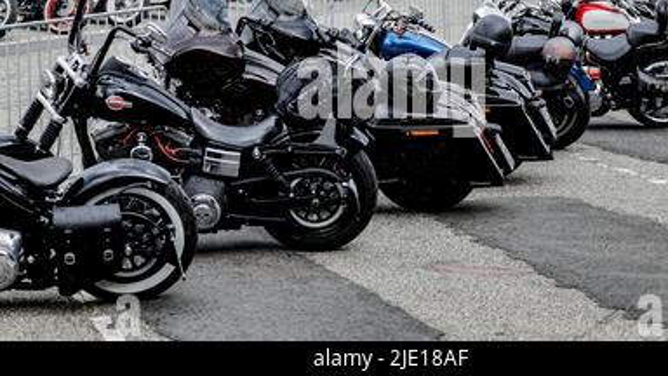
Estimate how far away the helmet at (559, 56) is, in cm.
1294.5
